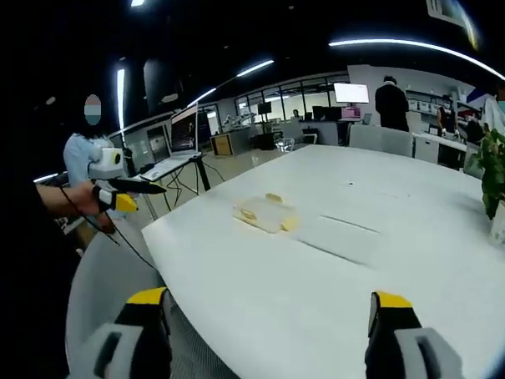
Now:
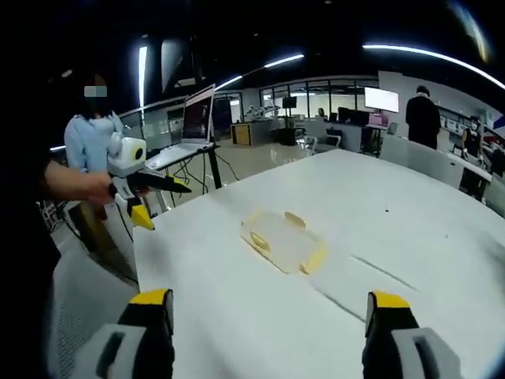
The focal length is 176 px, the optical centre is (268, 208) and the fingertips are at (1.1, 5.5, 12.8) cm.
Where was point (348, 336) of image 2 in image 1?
[326, 267]
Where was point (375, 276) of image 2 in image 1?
[343, 227]
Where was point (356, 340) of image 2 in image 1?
[331, 269]
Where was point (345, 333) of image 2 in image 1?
[324, 265]
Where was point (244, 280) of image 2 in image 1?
[240, 241]
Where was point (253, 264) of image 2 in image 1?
[245, 231]
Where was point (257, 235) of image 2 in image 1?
[246, 210]
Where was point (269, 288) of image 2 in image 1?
[259, 243]
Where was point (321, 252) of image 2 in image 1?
[296, 217]
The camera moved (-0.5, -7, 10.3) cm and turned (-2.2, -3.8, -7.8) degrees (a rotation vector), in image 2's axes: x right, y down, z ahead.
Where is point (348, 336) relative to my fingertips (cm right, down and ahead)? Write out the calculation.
Same point in image 1: (326, 267)
Lens distortion: too large to triangulate
Depth by eye ≈ 17.3 cm
Right of the camera ≈ 10.9 cm
Down from the camera ≈ 17.6 cm
Offset = (right, down, depth) − fingertips = (10.9, 17.6, 17.3) − (1.1, 5.5, 12.8) = (9.8, 12.1, 4.5) cm
Between the fingers? no
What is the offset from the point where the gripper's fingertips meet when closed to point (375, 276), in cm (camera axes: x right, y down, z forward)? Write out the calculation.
Same point in image 1: (343, 227)
Lens distortion: too large to triangulate
Depth by eye ≈ 25.1 cm
Right of the camera ≈ 18.8 cm
Down from the camera ≈ 12.1 cm
Offset = (right, down, depth) − fingertips = (18.8, 12.1, 25.1) − (1.1, 5.5, 12.8) = (17.7, 6.6, 12.3) cm
Between the fingers? no
